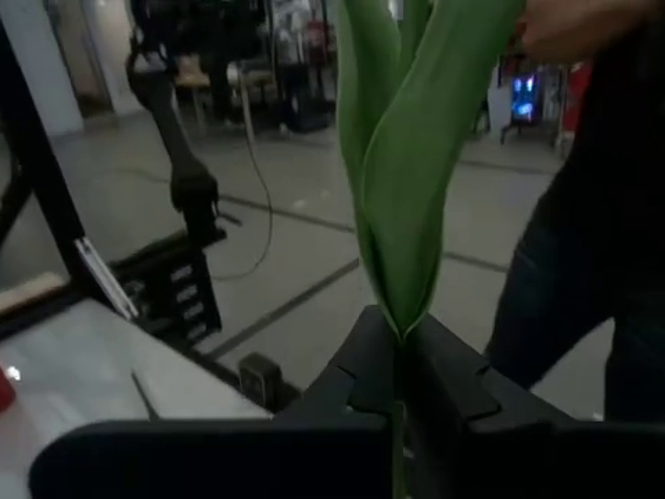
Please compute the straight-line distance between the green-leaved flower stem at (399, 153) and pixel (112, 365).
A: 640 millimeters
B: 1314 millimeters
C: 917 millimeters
A
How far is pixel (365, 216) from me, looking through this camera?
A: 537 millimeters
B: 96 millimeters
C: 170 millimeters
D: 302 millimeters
B
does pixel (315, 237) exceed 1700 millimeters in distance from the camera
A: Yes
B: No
A
